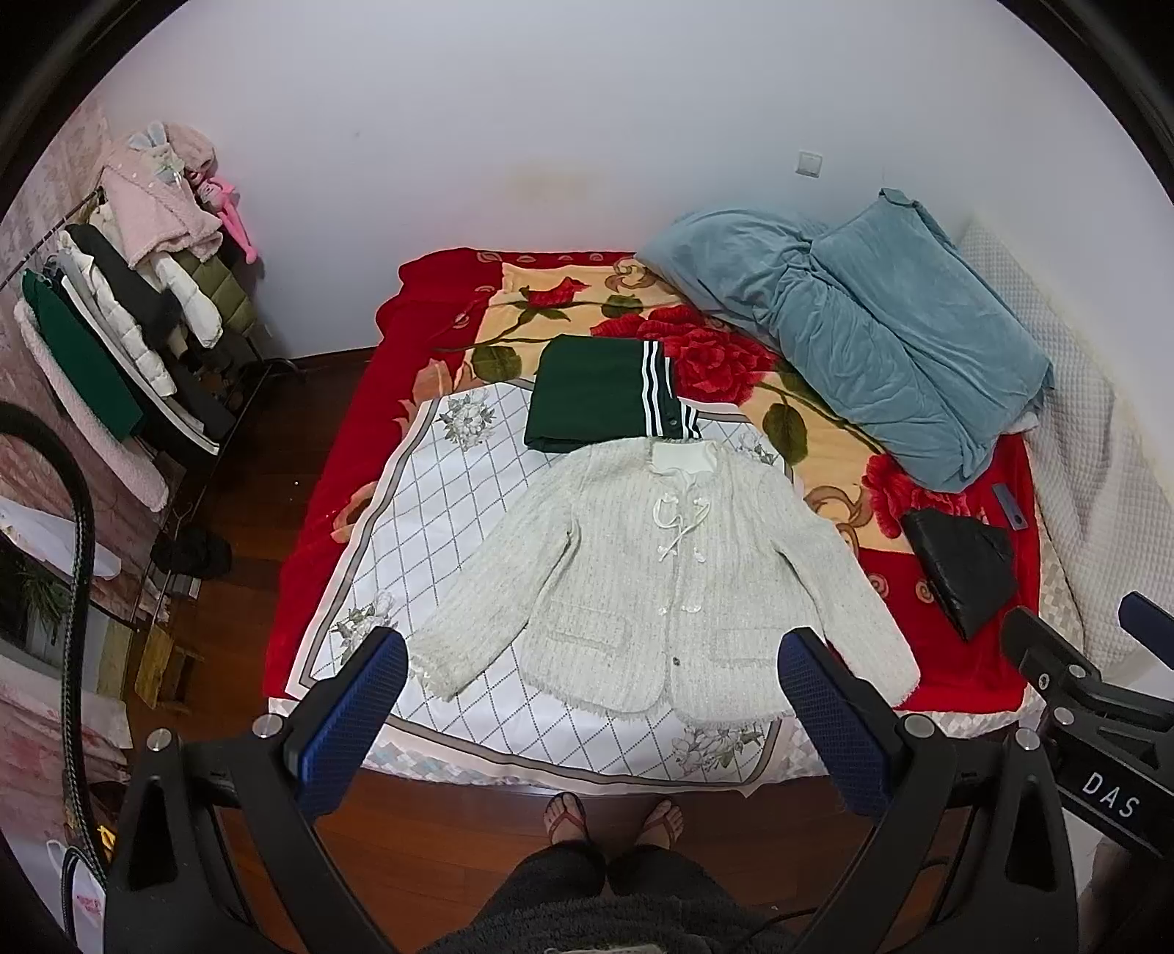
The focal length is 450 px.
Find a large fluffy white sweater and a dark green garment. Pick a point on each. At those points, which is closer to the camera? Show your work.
Large fluffy white sweater: at (650, 584), depth ≈ 74.0 cm
Dark green garment: at (596, 389), depth ≈ 90.2 cm
Depths: 74.0 < 90.2
Closer: large fluffy white sweater
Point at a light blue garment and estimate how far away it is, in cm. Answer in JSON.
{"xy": [874, 306], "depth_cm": 85.2}
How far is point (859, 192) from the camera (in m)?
1.02
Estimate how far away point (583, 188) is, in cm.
113.7
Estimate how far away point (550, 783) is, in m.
0.60
